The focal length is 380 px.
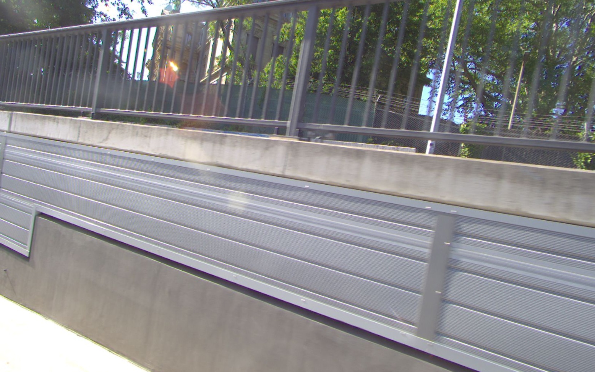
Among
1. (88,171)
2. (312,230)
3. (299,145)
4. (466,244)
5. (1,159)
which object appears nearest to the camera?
(466,244)

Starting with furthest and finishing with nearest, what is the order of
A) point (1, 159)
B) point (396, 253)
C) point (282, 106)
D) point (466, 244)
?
1. point (1, 159)
2. point (282, 106)
3. point (396, 253)
4. point (466, 244)

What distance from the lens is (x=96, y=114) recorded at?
3867mm

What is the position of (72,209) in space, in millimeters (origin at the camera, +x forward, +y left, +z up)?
(3600, 2208, -221)

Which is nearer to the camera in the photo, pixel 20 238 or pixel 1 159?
pixel 20 238

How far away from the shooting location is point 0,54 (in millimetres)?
5109

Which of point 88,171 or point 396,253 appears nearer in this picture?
point 396,253

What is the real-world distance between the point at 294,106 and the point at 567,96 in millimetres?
1548

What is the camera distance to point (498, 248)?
1.89m

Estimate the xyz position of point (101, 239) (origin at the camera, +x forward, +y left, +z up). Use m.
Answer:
(3.42, 1.83, -0.48)

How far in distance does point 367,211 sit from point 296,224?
0.46 m

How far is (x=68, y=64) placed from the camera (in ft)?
14.0

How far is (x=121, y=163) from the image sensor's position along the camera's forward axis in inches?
130

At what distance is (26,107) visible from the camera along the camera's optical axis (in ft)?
14.9

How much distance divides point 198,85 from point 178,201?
0.98 metres

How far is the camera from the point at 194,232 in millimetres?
2798

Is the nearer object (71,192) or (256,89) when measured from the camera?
(256,89)

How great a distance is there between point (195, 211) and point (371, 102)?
4.84ft

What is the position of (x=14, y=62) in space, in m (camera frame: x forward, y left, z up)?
(4.81, 3.67, 1.54)

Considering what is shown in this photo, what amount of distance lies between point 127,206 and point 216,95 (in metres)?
1.21

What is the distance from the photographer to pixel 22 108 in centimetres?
464

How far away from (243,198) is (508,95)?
1.69 metres

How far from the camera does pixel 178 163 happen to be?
304cm
